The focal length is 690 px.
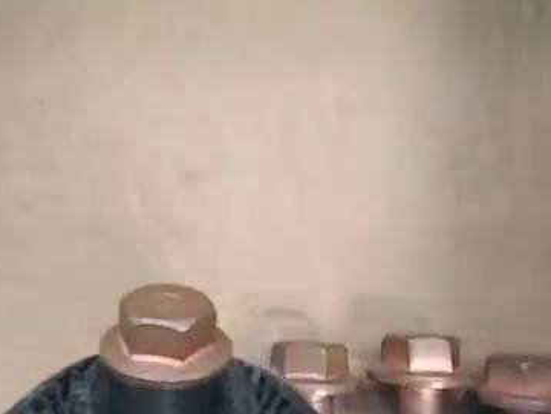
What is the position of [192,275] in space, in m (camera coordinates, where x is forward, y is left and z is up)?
(0.164, 0.020, -0.016)

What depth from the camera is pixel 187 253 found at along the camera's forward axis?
0.164m

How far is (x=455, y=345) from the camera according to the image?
140mm

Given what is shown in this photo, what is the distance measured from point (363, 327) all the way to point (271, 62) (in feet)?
0.220

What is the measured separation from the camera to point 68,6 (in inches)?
6.94

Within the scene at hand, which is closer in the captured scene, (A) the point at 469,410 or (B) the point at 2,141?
(A) the point at 469,410

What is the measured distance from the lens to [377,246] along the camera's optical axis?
0.160 meters

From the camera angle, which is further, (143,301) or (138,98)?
(138,98)

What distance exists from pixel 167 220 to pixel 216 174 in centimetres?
1.6

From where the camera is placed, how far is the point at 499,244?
0.157 m

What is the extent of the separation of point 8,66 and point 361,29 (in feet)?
0.293

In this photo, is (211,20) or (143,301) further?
(211,20)

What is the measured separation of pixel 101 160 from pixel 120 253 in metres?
0.024

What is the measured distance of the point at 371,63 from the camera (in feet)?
0.549

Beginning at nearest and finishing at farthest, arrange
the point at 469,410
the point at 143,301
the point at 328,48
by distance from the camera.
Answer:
the point at 143,301 → the point at 469,410 → the point at 328,48

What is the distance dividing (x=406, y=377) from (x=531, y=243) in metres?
0.045

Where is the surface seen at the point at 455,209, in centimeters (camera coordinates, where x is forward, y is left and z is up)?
(16.0, -4.1, -0.1)

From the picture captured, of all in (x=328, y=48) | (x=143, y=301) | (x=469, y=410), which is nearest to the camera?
(x=143, y=301)

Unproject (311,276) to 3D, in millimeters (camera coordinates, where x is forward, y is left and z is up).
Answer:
(160, -8, -16)

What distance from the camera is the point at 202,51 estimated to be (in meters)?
0.172

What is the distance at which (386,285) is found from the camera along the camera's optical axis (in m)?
0.158

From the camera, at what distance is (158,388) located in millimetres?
104
